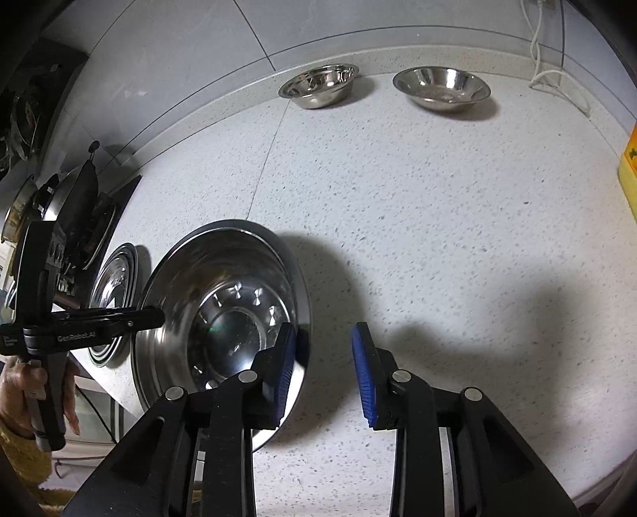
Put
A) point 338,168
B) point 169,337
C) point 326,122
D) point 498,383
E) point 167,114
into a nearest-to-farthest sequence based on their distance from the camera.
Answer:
point 498,383 → point 169,337 → point 338,168 → point 326,122 → point 167,114

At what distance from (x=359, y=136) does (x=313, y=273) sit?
184mm

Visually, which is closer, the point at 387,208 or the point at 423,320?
the point at 423,320

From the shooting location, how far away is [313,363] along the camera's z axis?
0.175 metres

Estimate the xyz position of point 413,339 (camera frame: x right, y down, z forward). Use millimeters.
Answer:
(66, 51, 159)

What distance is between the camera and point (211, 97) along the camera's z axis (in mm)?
397

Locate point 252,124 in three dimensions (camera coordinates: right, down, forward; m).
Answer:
(-0.120, -0.255, 0.371)

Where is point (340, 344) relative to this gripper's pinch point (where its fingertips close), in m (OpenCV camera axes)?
(0.014, 0.020, 0.045)

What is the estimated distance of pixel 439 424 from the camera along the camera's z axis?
6.5cm

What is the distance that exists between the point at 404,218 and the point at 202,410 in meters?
0.199

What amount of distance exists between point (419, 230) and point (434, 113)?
0.631 feet

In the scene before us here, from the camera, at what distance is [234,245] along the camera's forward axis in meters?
0.189

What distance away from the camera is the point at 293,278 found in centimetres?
14.6

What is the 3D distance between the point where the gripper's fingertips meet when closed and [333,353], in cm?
5.2

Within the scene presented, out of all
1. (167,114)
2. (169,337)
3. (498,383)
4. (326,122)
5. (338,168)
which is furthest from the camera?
(167,114)

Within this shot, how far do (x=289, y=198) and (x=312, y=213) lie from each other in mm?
38

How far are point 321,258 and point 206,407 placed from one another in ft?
0.519

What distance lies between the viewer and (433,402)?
64 mm

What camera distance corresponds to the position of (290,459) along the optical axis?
0.473ft

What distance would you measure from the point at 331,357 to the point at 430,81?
0.389 metres

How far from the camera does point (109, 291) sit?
311mm

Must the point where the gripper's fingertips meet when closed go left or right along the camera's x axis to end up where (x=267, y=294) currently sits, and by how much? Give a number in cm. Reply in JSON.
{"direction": "left", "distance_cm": 4.3}

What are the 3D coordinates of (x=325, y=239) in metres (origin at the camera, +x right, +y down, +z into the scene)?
(0.005, -0.025, 0.217)

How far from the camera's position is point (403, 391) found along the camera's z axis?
72 mm

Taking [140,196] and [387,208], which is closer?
[387,208]

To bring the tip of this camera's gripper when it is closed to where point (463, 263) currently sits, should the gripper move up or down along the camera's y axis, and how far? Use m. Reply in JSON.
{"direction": "up", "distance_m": 0.040}

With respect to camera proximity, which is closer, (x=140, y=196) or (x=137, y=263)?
(x=137, y=263)
